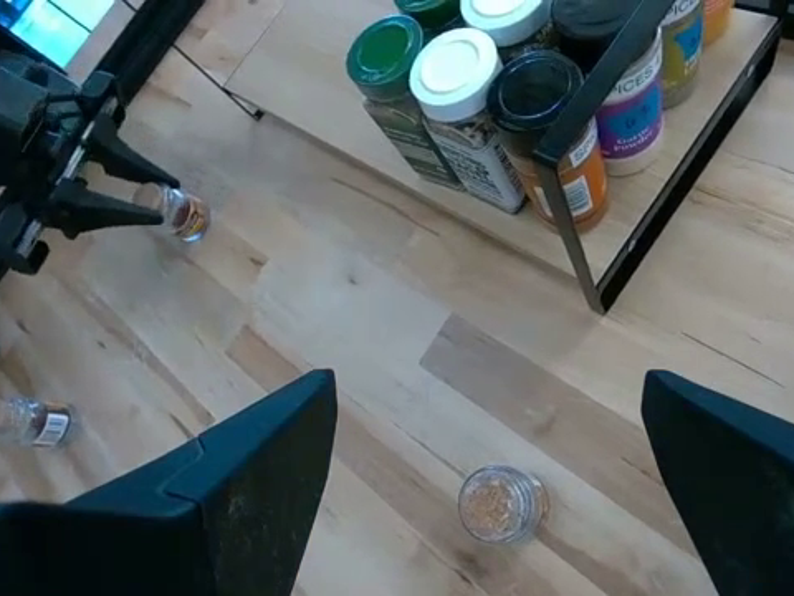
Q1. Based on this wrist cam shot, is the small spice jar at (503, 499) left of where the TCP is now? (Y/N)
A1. N

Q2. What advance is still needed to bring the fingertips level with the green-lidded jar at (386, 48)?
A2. 20.9 cm

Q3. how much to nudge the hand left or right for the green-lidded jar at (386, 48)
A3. left by 4.0 cm

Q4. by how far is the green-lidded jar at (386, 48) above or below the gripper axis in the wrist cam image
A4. up by 8.1 cm

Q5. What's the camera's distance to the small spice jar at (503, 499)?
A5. 27.3 cm

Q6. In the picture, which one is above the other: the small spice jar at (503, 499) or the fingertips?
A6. the fingertips

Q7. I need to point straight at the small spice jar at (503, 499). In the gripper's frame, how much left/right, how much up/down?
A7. right by 2.0 cm, down by 13.5 cm

